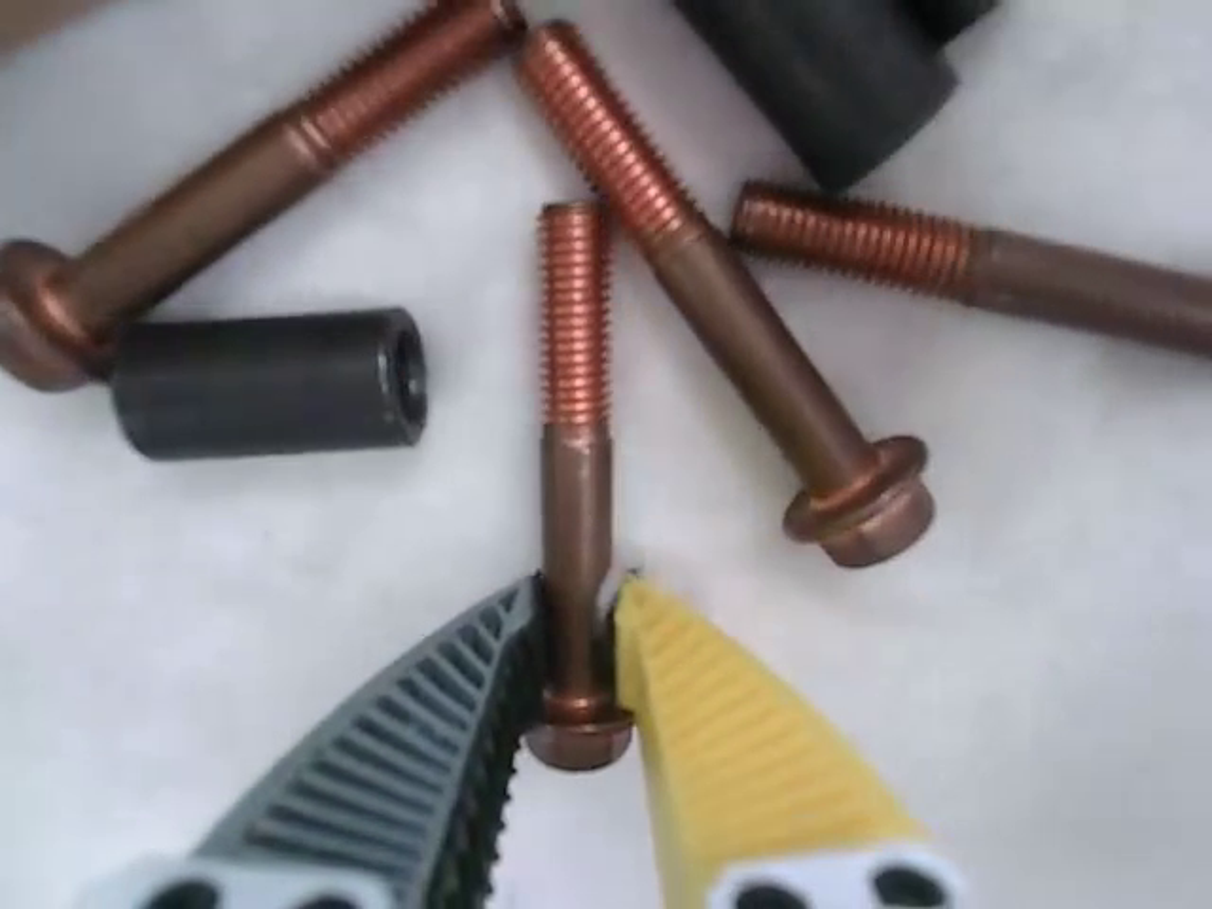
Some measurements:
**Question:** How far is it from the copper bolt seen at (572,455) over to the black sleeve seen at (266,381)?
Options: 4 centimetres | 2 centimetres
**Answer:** 4 centimetres

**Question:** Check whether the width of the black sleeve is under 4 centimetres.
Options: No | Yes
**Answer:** Yes

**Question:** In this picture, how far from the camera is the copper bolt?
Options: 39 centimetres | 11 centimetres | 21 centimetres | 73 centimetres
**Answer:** 11 centimetres

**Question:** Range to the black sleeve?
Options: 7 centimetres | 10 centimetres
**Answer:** 10 centimetres

